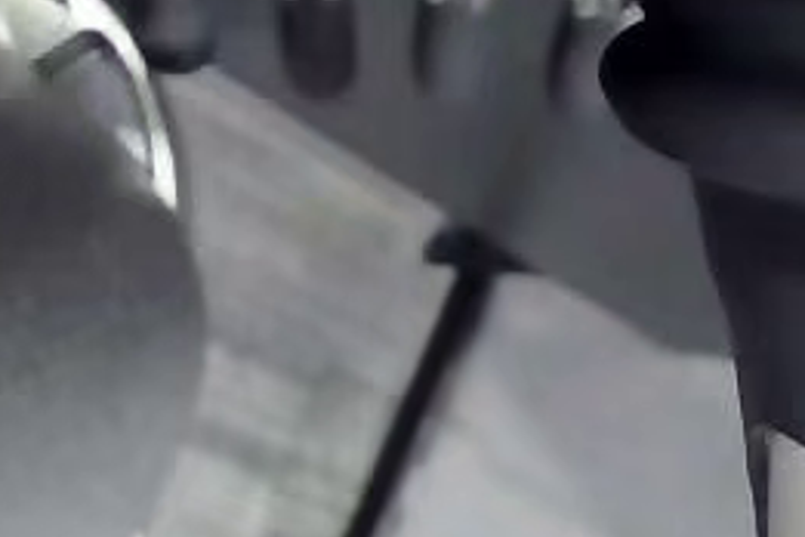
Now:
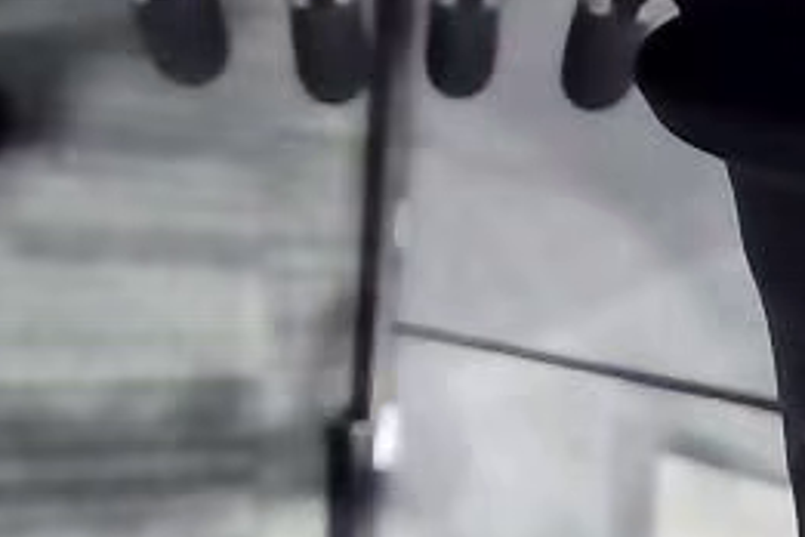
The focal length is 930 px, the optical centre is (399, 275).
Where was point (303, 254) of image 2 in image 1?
[316, 483]
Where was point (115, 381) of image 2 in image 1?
out of view
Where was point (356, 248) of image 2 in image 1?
[360, 493]
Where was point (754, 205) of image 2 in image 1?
on the gripper
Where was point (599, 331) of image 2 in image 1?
out of view
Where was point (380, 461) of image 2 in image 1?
out of view
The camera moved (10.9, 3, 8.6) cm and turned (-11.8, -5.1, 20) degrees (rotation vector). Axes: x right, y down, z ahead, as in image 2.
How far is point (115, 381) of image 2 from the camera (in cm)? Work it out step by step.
In image 1: out of view, so can't triangulate
Depth ≈ 67.5 cm
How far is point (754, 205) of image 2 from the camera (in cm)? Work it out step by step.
In image 1: it moves with the camera, so can't triangulate
Depth ≈ 7.8 cm
